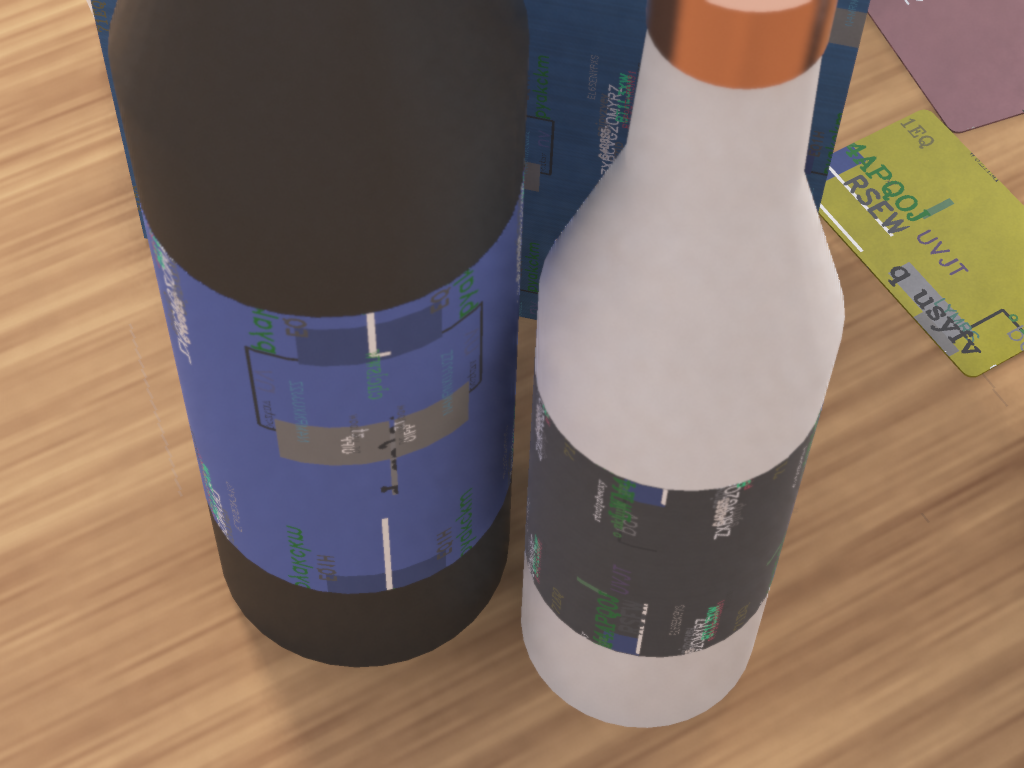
sensor-to-bottle seen at <681, 369> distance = 13.7 in.
farther item, the spot at pixel <314, 216> vs the spot at pixel <285, 507> = The spot at pixel <285, 507>.
range to the card seen at <935, 236> = 21.9 in.
